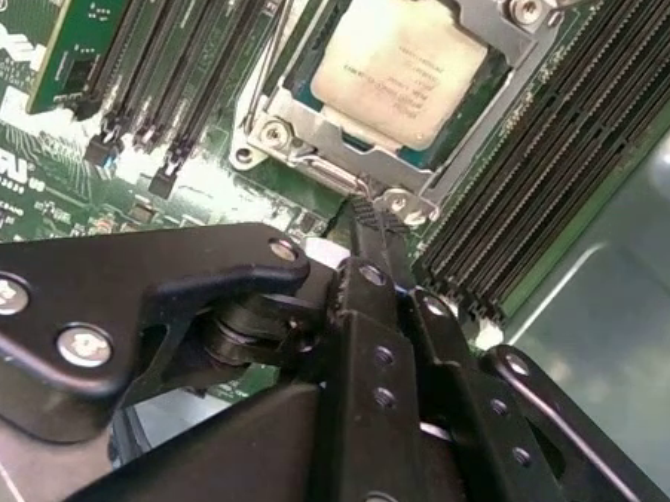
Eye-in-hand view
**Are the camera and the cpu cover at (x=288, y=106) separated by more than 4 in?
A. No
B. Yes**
B. Yes

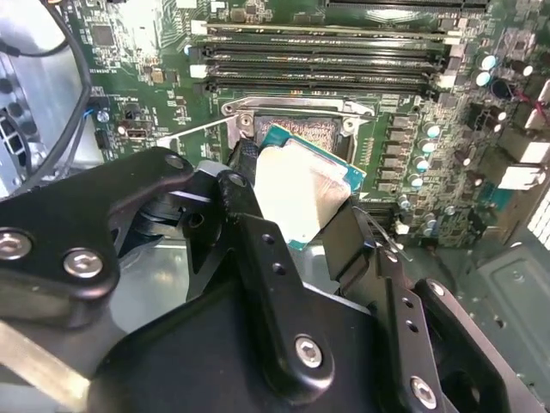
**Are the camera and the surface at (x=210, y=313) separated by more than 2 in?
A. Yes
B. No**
A. Yes

